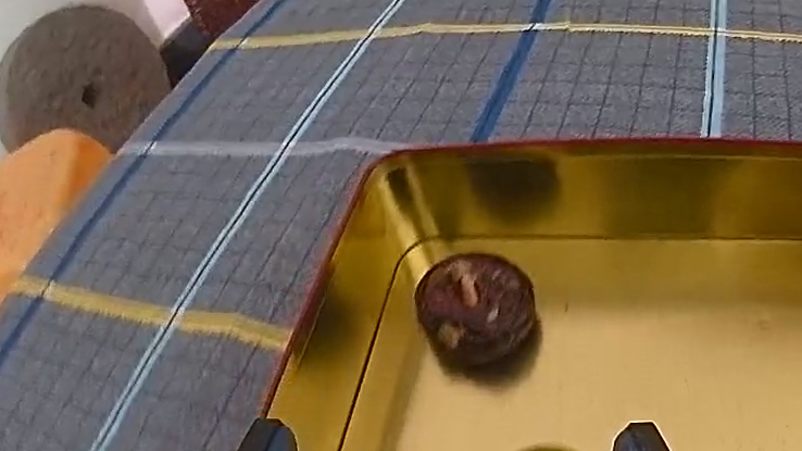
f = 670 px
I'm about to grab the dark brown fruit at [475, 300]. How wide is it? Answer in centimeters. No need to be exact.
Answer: 4
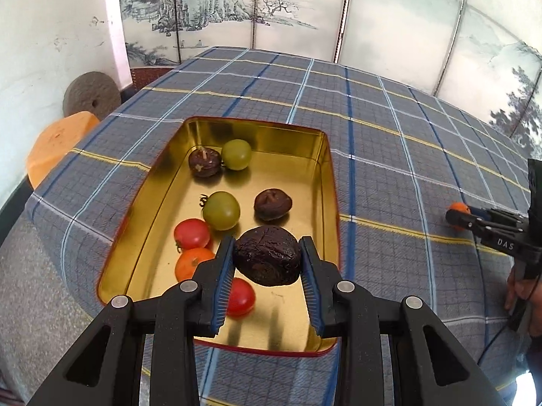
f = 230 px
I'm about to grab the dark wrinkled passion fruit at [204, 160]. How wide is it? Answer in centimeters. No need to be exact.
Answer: 4
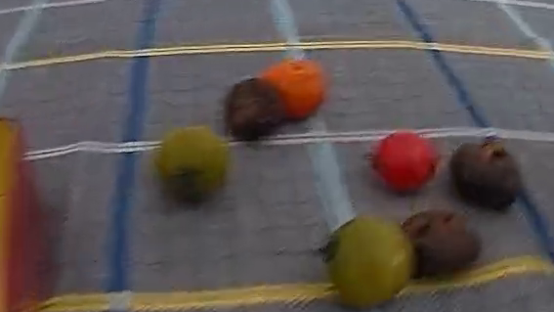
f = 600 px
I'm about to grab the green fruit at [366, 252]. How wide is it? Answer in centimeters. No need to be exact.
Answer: 3
